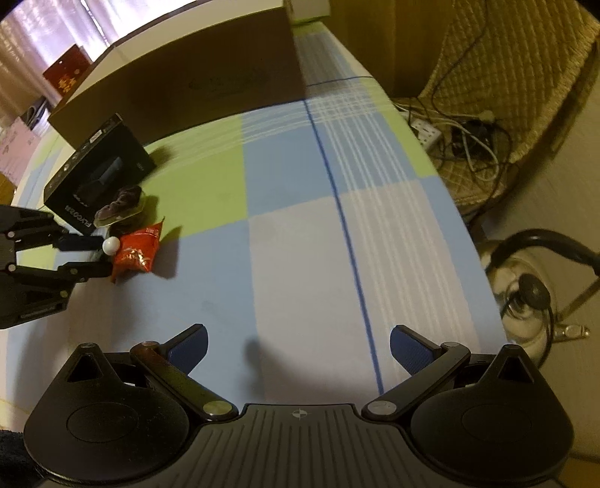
i need the depth for the kettle at column 525, row 300
Answer in m.
0.261m.
How far from the camera would you say the spot at pixel column 491, row 133 is? Answer in m.
0.517m.
Where along the depth axis is the spot at pixel column 146, row 117, counting from the camera? Answer in m.
0.271m.
How far is the spot at pixel column 471, row 139 from me, looking through this camera? Answer in m.
0.546m.
